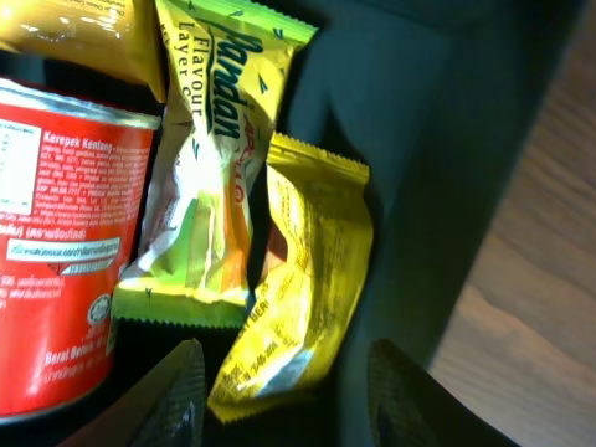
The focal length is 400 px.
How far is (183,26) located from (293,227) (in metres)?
0.07

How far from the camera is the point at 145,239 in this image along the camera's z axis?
13.5cm

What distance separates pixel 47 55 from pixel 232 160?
0.237ft

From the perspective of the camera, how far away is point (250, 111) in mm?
135

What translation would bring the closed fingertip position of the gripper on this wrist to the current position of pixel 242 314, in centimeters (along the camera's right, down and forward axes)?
(-1.6, 0.0, 5.4)

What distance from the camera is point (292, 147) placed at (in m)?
0.14

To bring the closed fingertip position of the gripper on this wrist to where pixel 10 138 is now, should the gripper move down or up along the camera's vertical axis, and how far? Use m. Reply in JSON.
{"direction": "up", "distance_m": 0.056}

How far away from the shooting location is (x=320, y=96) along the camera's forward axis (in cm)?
16.0

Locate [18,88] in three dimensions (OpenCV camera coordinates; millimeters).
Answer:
(-71, -34, 99)

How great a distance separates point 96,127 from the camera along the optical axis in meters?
0.11

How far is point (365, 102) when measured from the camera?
0.16 meters

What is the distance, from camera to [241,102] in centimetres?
13.3

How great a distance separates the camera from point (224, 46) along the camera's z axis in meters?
0.13

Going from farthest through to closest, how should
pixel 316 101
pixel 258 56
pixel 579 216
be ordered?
pixel 579 216 → pixel 316 101 → pixel 258 56

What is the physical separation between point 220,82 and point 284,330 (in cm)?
8.7

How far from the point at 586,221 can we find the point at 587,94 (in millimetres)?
54

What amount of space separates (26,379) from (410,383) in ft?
0.37

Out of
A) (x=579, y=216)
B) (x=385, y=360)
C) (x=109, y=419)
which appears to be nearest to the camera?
(x=109, y=419)

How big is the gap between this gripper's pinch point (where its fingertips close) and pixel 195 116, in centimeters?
7.9

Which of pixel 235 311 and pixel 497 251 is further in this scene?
pixel 497 251

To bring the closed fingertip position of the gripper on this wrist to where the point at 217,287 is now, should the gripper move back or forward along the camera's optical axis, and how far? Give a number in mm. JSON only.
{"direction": "forward", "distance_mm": 47}

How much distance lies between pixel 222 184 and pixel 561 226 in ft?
0.50

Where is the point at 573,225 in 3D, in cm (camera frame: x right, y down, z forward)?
(12.2, 0.1, 18.3)

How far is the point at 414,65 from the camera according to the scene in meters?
0.16

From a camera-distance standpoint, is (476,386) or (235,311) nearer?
(235,311)

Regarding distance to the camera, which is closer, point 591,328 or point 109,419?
point 109,419

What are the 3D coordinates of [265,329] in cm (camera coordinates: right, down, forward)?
(-1.2, 3.8, 14.4)
